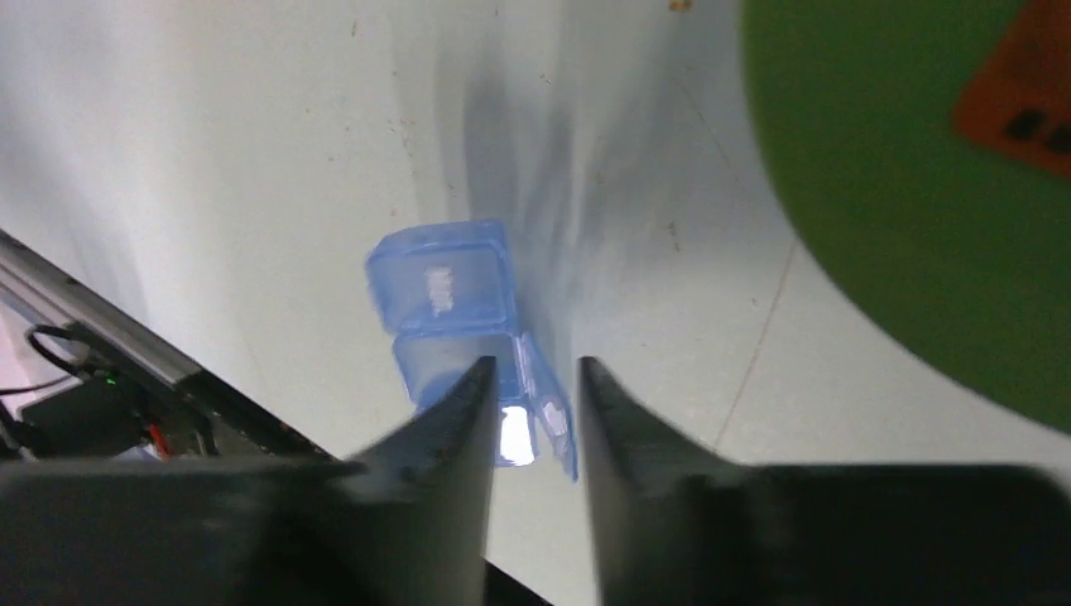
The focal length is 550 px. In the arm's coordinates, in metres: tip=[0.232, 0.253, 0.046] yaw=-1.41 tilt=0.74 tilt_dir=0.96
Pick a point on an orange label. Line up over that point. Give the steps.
Orange label: at (1013, 110)
Where the gripper would land: (593, 326)
Offset right in the picture ≈ 0.088 m
Offset up in the picture ≈ 0.068 m
Picture right, in the arm's axes = (cos(yaw), sin(yaw)) = (cos(-1.41), sin(-1.41)) = (0.160, -0.987)
Picture up, in the arm's axes = (-sin(yaw), cos(yaw)) = (0.987, 0.160)
Move = offset right × picture right + offset up × picture up = 0.088 × (0.160, -0.987) + 0.068 × (0.987, 0.160) = (0.081, -0.076) m
Goal = tip + move = (0.232, 0.253) + (0.081, -0.076) = (0.313, 0.177) m
Length of the move = √(0.081² + (-0.076)²) = 0.111 m
Lined up before moving (within 0.02 m)? 0.111 ≥ 0.02, so no
